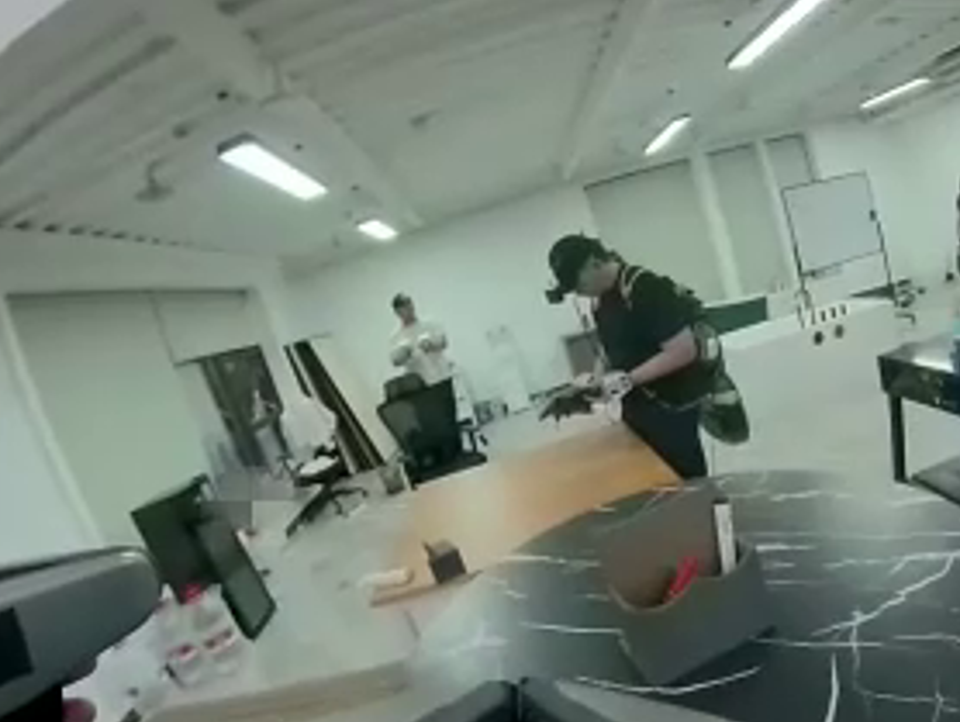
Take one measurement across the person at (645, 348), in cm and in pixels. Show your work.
True size ≈ 47.7 cm
Opposite edges: (605, 372), (707, 313)
Apparent size = √((707 − 605)² + (372 − 313)²) = 118 px
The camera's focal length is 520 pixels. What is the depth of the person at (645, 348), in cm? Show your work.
Depth = focal length × true size / apparent size = 520 × 47.7 / 118 = 210.2 cm
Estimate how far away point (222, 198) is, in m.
3.532
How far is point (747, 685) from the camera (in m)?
0.484
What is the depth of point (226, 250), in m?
4.925
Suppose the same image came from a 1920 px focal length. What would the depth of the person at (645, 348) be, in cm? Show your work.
Depth = focal length × true size / apparent size = 1920 × 47.7 / 118 = 776.1 cm
